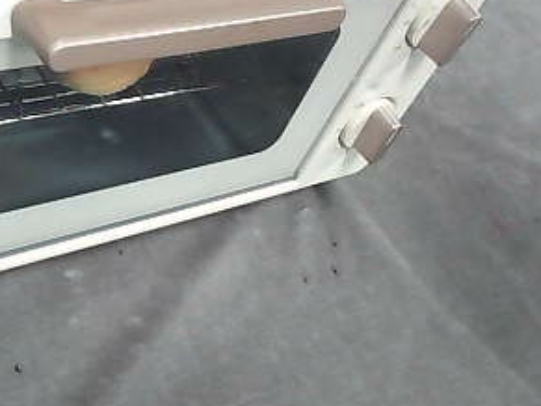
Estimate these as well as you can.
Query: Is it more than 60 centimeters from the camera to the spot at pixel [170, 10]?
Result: nope
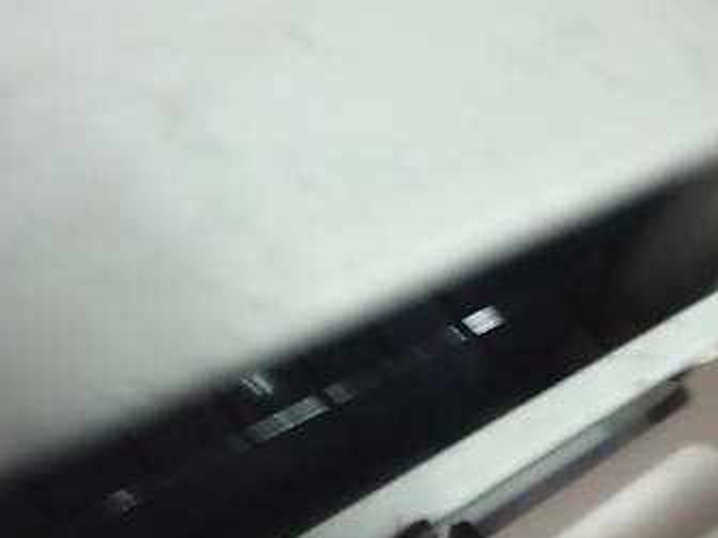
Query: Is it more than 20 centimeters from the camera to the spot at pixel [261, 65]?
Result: nope
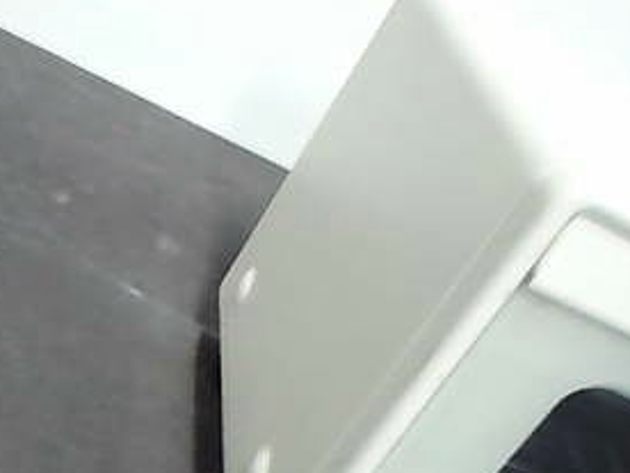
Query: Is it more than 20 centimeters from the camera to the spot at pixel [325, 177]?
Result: yep
